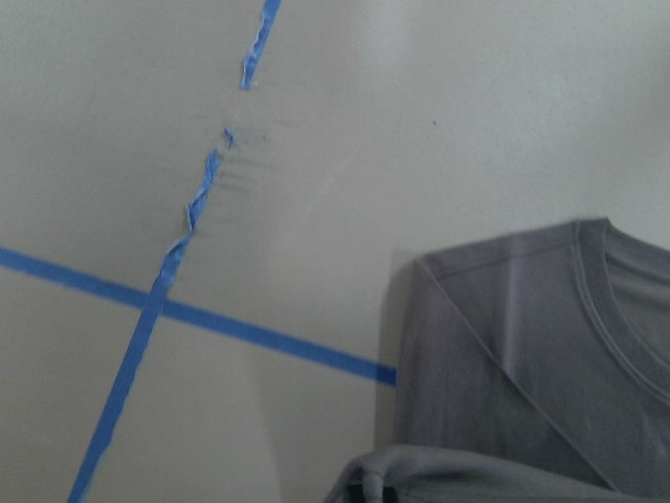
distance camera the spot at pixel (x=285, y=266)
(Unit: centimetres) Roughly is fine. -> 29 cm.
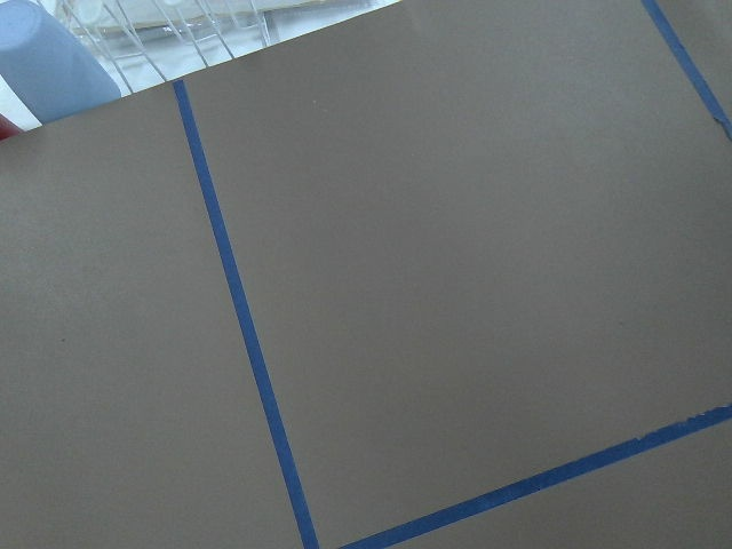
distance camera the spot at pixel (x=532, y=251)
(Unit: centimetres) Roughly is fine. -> 40 cm.
